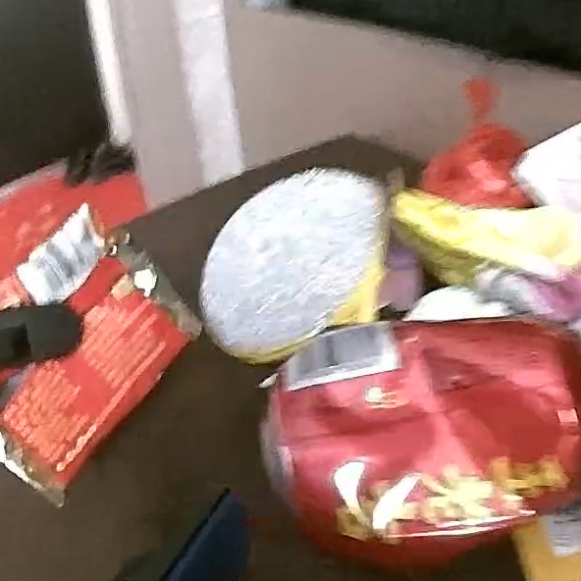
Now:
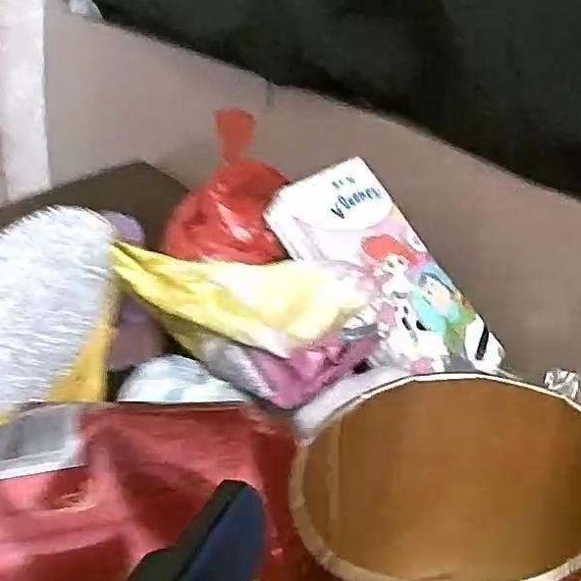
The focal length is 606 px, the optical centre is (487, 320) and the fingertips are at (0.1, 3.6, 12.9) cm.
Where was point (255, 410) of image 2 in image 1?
[540, 322]
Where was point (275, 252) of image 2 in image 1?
[524, 201]
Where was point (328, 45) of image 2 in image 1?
[542, 22]
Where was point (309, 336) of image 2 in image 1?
[574, 264]
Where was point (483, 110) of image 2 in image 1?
out of view
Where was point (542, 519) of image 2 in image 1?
out of view
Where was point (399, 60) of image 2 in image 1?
out of view
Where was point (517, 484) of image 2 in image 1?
out of view
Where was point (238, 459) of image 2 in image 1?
[539, 357]
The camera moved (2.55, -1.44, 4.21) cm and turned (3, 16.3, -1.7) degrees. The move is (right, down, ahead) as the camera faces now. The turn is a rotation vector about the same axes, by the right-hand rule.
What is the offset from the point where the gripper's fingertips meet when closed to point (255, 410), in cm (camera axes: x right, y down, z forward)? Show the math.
Match in image 1: (540, 322)
Lens distortion: too large to triangulate
Depth by eye ≈ 16.4 cm
Right of the camera ≈ -6.7 cm
Down from the camera ≈ 2.6 cm
From the fingertips = (right, down, depth) − fingertips = (-6.7, 2.6, 16.4) − (0.1, 3.6, 12.9) = (-6.8, -1.0, 3.5) cm
Between the fingers? no
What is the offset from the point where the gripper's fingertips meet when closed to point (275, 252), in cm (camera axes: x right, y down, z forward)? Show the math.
Match in image 1: (524, 201)
Lens distortion: too large to triangulate
Depth by eye ≈ 23.7 cm
Right of the camera ≈ -8.7 cm
Down from the camera ≈ -2.8 cm
From the fingertips = (right, down, depth) − fingertips = (-8.7, -2.8, 23.7) − (0.1, 3.6, 12.9) = (-8.8, -6.4, 10.8) cm
Between the fingers? no
